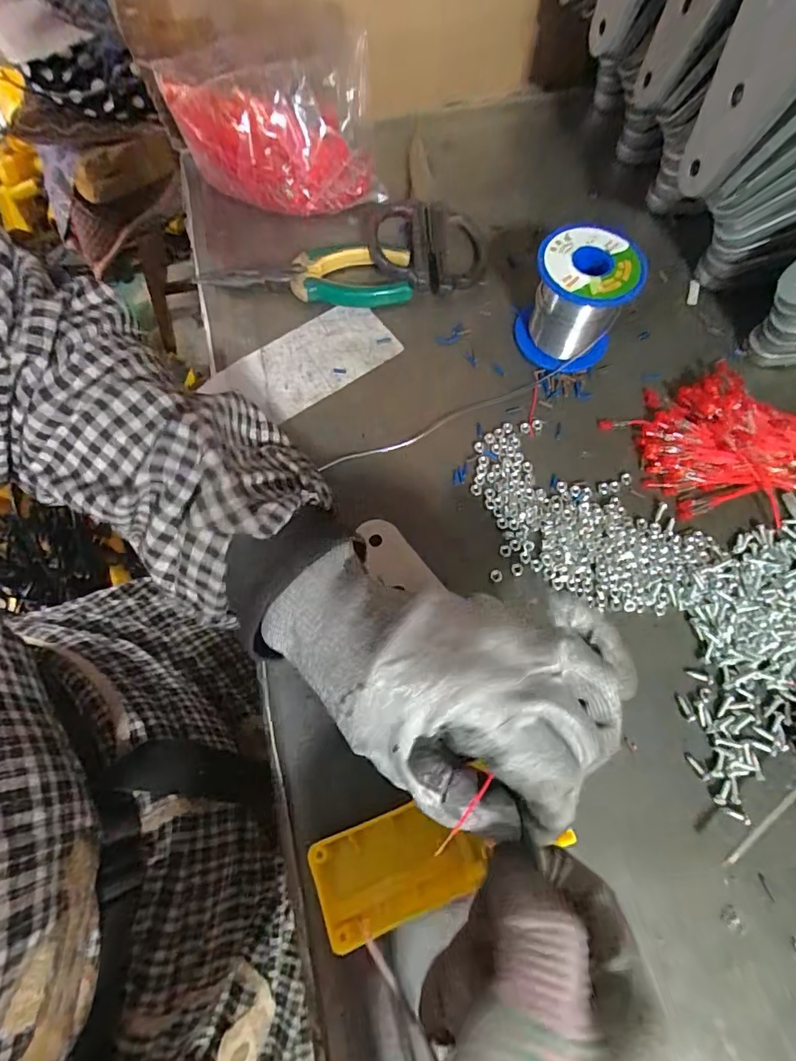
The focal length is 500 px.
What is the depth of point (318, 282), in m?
0.352
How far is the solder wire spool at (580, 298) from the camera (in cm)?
32.5
